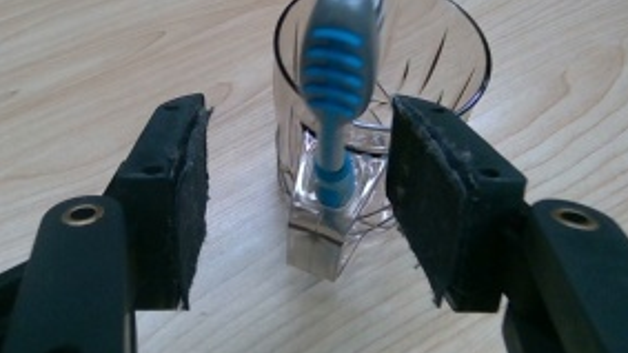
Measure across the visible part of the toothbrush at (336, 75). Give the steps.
Actual size ≈ 1.2 cm
Edge pixels: (300, 71), (373, 79)
Size in pixels = √((373 − 300)² + (79 − 71)²) = 73 px
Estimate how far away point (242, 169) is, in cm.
25.8
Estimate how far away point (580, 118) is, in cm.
27.5
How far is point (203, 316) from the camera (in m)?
0.214
